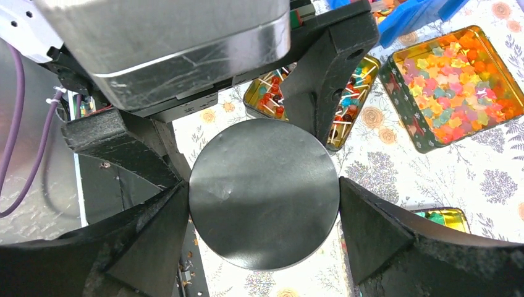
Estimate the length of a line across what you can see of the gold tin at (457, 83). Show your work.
Actual size: about 18.5 cm
Edge pixels: (395, 108), (505, 65)
Size in pixels = sqrt((505 - 395)^2 + (108 - 65)^2) = 118 px
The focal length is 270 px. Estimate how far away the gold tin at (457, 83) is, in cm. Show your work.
Depth = focal length * actual size / size in pixels = 270 * 18.5 / 118 = 42.3 cm
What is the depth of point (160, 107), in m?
0.143
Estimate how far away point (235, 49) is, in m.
0.053
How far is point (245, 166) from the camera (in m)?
0.146
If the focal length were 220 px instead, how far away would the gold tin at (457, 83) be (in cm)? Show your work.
Depth = focal length * actual size / size in pixels = 220 * 18.5 / 118 = 34.5 cm
